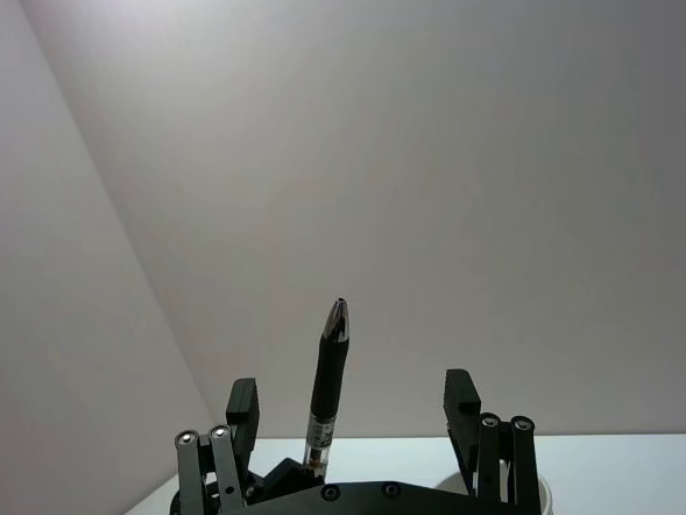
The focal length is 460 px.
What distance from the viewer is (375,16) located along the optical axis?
0.47m

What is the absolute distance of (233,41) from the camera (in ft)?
1.92

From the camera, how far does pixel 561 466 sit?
0.47 metres

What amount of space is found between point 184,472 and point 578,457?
47.0 centimetres

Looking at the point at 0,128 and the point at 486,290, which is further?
the point at 0,128

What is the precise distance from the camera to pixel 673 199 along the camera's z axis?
1.243 ft

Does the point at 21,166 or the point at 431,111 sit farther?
the point at 21,166

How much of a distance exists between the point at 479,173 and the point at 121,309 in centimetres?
66.6

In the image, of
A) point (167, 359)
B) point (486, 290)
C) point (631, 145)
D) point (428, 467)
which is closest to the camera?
point (631, 145)

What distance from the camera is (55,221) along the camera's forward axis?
0.75 m

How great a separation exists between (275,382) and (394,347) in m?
0.26

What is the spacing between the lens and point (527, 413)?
1.742 feet

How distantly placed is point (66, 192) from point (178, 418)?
1.493ft

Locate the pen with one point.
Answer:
(327, 375)

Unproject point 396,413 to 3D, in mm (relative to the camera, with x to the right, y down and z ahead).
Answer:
(75, 219, 647)

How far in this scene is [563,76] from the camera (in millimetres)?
394

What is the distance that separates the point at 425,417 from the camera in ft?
2.04

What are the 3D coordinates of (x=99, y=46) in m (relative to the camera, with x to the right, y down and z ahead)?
(-0.399, -0.347, 0.739)
